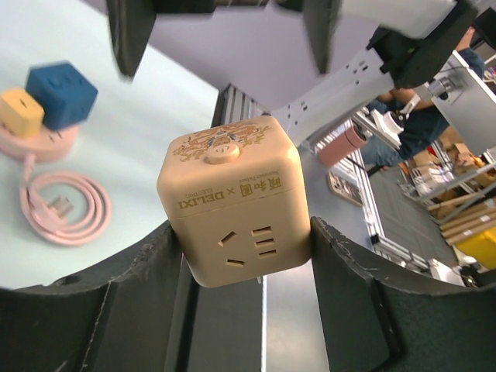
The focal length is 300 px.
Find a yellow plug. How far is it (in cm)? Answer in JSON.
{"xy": [21, 114], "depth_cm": 35.1}
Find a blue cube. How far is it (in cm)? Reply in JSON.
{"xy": [64, 93], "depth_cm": 38.0}
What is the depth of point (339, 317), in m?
0.10
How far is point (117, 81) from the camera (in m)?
0.57
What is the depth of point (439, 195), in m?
4.17
